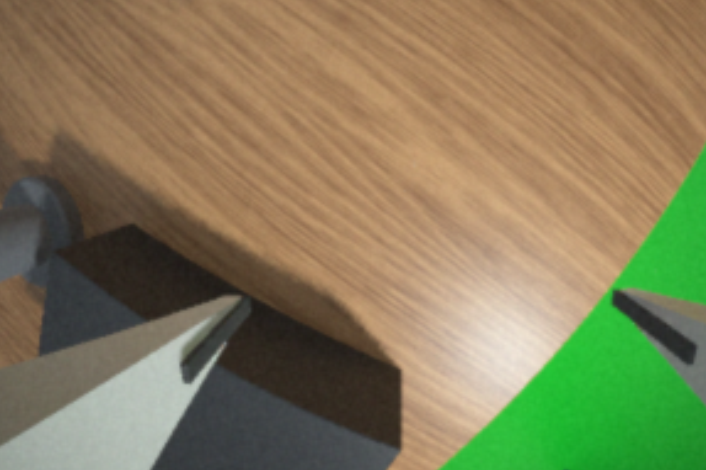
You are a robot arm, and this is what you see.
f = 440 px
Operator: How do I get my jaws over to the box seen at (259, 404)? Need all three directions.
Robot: Left: 80 mm / down: 83 mm / forward: 65 mm.
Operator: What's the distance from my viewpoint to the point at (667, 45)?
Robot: Around 259 mm.
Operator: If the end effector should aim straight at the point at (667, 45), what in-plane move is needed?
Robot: Right: 180 mm / up: 117 mm.
